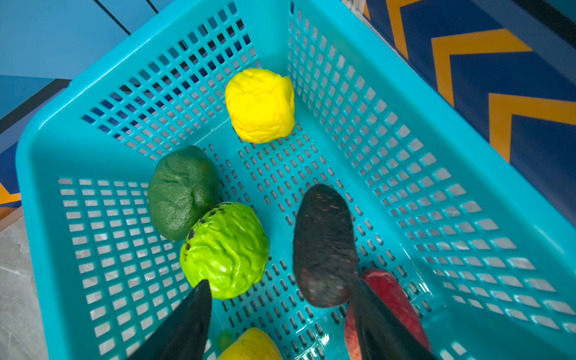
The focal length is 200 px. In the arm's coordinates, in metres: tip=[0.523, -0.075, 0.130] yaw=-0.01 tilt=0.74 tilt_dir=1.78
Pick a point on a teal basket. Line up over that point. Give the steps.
Teal basket: at (405, 155)
Where the gripper would land: (298, 269)
Gap right in the picture ≈ 0.077 m
Gap up in the picture ≈ 0.074 m
Picture right, in the arm's axes = (cos(yaw), sin(yaw)) = (cos(-0.01), sin(-0.01)) = (1.000, -0.010)
Picture up, in the arm's axes = (-sin(yaw), cos(yaw)) = (0.010, 1.000)
Move = gap right × picture right + gap up × picture up = 0.077 × (1.000, -0.010) + 0.074 × (0.010, 1.000) = (0.078, 0.073) m
New position = tip + move = (0.523, -0.075) + (0.078, 0.073) = (0.601, -0.002) m
Distance to move = √(0.078² + 0.073²) = 0.107 m
Lined up already (within 0.02 m)? 0.107 ≥ 0.02, so no
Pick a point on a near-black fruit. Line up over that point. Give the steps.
Near-black fruit: at (324, 246)
Where the gripper would land: (298, 269)
Gap right in the picture ≈ 0.020 m
Gap up in the picture ≈ 0.016 m
Picture right, in the arm's axes = (cos(yaw), sin(yaw)) = (cos(-0.01), sin(-0.01)) = (1.000, -0.010)
Picture up, in the arm's axes = (-sin(yaw), cos(yaw)) = (0.010, 1.000)
Move = gap right × picture right + gap up × picture up = 0.020 × (1.000, -0.010) + 0.016 × (0.010, 1.000) = (0.020, 0.016) m
New position = tip + move = (0.523, -0.075) + (0.020, 0.016) = (0.543, -0.059) m
Distance to move = √(0.020² + 0.016²) = 0.026 m
Lined up already (within 0.02 m)? 0.026 ≥ 0.02, so no
